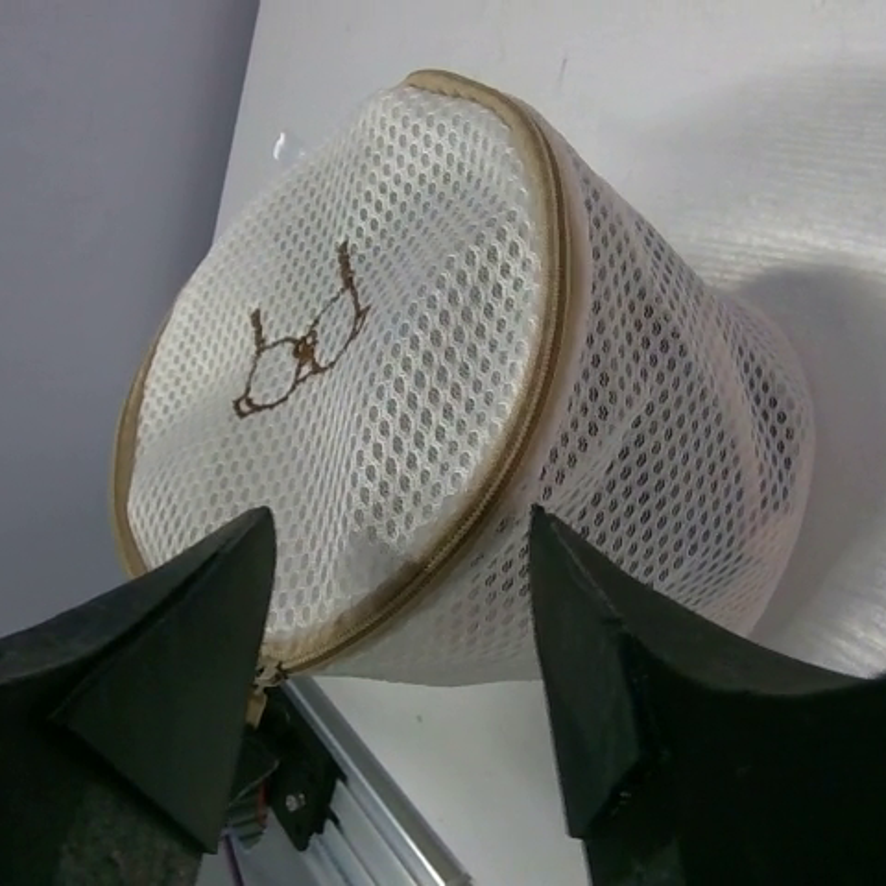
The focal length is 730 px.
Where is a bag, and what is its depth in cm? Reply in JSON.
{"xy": [429, 370], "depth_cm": 14.9}
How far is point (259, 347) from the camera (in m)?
0.195
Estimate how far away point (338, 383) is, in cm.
16.6
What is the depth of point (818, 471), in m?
0.241
